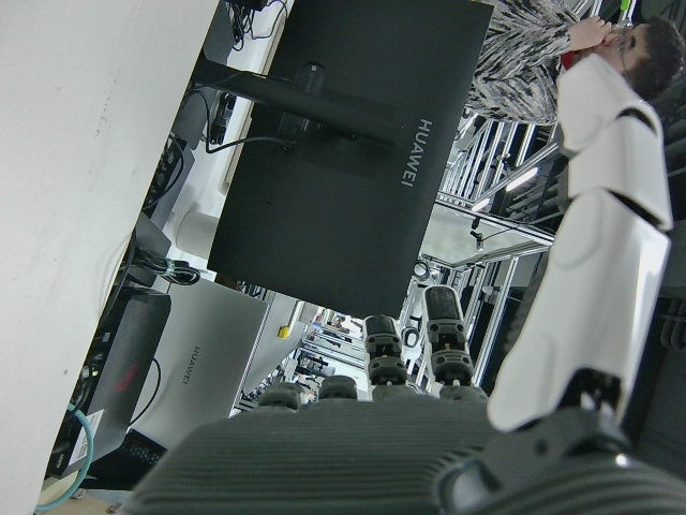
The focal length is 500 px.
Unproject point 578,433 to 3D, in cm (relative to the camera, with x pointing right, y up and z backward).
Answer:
(3.5, -2.6, -7.4)

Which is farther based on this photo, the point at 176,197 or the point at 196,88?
the point at 176,197

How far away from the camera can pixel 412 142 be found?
2.484 feet

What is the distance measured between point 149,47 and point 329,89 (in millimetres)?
350

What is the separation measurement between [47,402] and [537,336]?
570 mm

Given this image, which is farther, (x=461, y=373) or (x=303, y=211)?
(x=303, y=211)

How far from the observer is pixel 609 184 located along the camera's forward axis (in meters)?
0.088

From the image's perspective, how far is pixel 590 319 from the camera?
0.259ft

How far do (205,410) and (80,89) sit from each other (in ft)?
2.061

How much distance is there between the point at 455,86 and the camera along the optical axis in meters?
0.761

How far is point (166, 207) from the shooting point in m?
0.788

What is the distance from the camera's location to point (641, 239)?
3.23 inches

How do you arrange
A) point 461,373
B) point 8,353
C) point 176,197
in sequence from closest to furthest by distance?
1. point 461,373
2. point 8,353
3. point 176,197

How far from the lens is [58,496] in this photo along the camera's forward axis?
69.0cm

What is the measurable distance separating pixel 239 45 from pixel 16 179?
0.609 m

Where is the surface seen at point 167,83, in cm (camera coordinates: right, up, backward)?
(-19.2, 19.4, -54.0)

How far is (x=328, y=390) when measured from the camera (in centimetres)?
17.8

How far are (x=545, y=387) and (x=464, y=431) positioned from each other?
0.022 m

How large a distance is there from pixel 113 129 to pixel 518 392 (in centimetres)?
48.4

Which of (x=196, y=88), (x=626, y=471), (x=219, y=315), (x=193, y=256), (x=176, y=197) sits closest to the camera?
(x=626, y=471)

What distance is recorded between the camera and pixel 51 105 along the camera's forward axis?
1.263ft

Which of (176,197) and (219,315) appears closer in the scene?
(176,197)

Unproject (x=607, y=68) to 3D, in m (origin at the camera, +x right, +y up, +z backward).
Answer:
(0.056, 0.041, -0.106)
